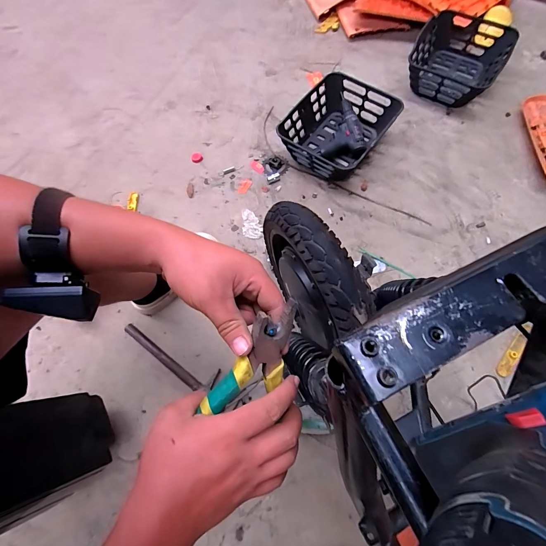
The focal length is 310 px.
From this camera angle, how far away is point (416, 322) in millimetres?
164

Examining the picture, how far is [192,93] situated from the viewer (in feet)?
3.847

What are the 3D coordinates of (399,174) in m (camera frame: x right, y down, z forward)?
(0.419, -0.327, 1.020)

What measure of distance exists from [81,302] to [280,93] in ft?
3.770

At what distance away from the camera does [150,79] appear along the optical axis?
1199mm

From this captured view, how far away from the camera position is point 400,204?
3.298ft

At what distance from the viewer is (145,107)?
1144 mm

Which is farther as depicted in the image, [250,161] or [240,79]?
[240,79]

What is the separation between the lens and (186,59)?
125.0 centimetres

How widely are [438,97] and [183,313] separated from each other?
1.141m

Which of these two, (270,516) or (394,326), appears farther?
(270,516)

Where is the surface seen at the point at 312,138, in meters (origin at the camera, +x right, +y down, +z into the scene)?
(0.136, -0.465, 1.068)

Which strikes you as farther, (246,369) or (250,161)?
(250,161)

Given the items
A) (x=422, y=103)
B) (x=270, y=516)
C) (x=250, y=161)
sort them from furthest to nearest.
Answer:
(x=422, y=103), (x=250, y=161), (x=270, y=516)

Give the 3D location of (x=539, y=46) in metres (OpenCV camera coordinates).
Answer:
(1.059, -0.901, 1.223)

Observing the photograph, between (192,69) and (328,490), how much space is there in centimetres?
146.4

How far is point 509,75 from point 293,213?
4.185 ft

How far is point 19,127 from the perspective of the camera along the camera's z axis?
1.162 meters

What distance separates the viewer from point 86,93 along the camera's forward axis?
3.826ft

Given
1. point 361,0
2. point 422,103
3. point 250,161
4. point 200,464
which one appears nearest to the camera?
point 200,464

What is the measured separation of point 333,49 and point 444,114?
548mm

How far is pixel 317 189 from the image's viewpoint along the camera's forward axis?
98.4cm

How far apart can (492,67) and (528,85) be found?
175 millimetres
